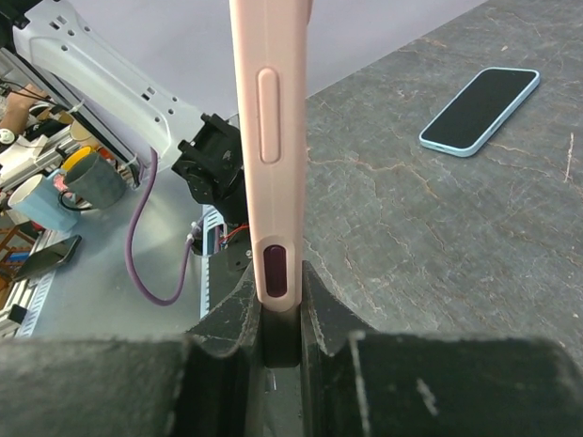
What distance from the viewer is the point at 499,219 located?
1.182 feet

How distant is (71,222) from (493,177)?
2.529ft

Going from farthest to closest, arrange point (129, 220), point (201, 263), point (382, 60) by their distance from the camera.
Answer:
point (129, 220) > point (382, 60) > point (201, 263)

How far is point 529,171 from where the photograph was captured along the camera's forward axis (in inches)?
14.87

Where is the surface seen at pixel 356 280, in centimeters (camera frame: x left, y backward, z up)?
(-6.9, -39.0, -6.6)

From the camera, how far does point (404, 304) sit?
350 millimetres

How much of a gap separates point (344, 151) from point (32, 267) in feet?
2.167

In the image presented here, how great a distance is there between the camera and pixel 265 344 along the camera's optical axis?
0.107 meters

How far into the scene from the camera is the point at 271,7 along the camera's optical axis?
61mm

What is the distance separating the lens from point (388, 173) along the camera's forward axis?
1.530 feet

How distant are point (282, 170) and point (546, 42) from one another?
57.6 cm

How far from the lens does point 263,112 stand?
0.070 metres

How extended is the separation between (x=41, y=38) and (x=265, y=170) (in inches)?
15.79

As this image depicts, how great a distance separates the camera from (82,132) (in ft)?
2.612

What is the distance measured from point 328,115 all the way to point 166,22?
325 mm

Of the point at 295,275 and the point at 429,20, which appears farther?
the point at 429,20

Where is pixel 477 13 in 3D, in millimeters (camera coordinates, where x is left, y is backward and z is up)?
(-307, -602, 339)

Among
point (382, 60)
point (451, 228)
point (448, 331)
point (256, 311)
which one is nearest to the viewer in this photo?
point (256, 311)

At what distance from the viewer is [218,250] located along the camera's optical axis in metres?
0.522

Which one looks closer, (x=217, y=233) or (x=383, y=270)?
(x=383, y=270)

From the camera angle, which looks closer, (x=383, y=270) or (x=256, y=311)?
(x=256, y=311)

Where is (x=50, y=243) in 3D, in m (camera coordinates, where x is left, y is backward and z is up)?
(0.518, -0.779, -0.054)

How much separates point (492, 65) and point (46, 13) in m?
0.541
